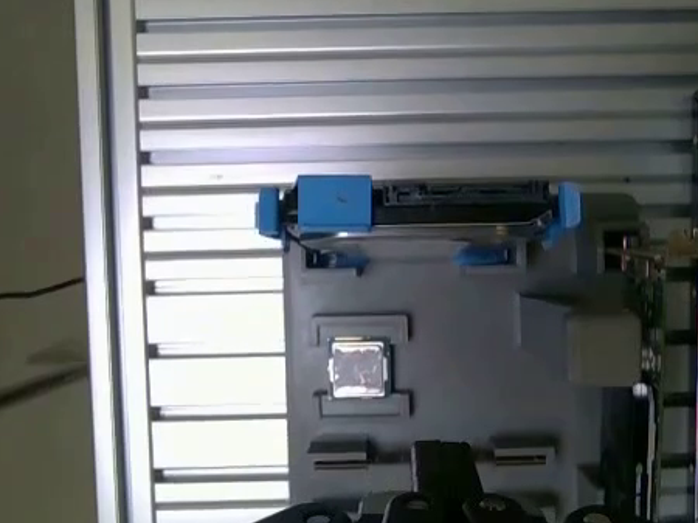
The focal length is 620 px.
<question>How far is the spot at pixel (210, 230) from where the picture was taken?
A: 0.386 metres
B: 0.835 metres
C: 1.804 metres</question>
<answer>A</answer>
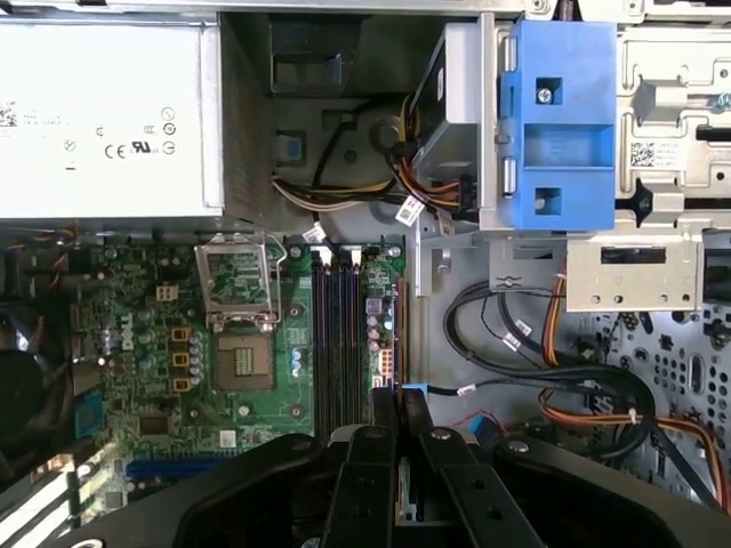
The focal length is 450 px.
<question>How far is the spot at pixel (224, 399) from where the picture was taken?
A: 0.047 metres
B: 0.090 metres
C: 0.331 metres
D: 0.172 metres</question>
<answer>C</answer>
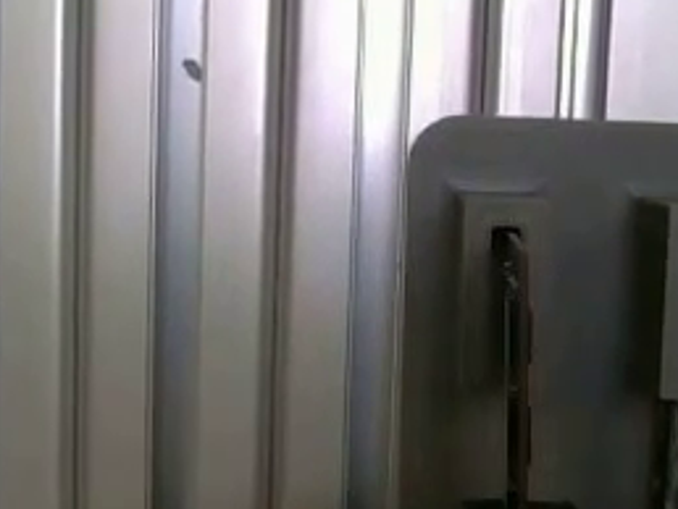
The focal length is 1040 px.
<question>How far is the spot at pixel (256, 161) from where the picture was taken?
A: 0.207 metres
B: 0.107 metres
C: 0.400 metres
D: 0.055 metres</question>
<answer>A</answer>
